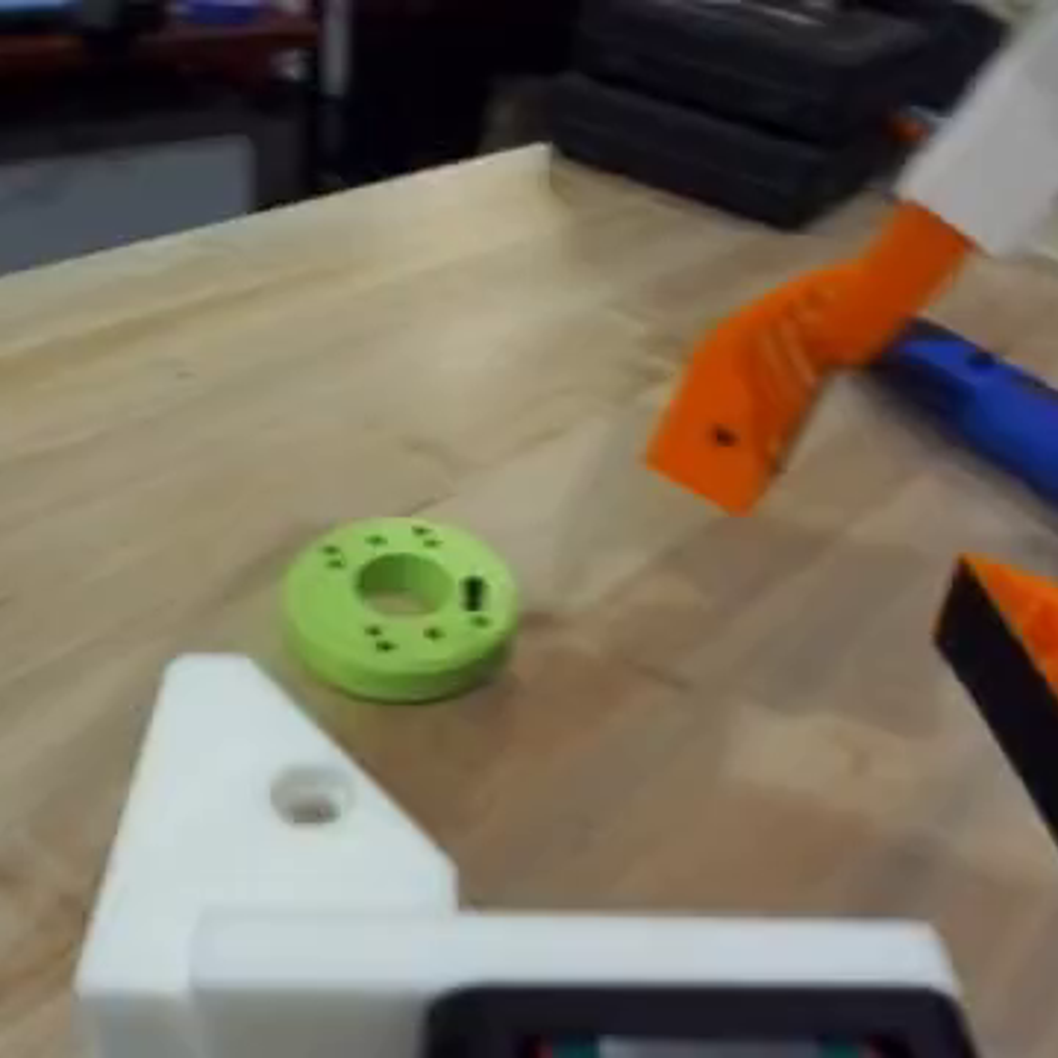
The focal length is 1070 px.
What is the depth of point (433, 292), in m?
0.661
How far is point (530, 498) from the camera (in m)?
0.495
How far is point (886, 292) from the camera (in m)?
0.280
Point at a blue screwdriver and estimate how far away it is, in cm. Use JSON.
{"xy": [1035, 430], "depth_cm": 51.9}
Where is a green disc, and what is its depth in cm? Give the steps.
Location: (395, 586)
Edges: (286, 609), (515, 609)
Size in pixels = 515 - 286 = 229 px
True size ≈ 8.5 cm
Depth = focal length · true size / size in pixels = 1070 · 8.5 / 229 = 39.7 cm
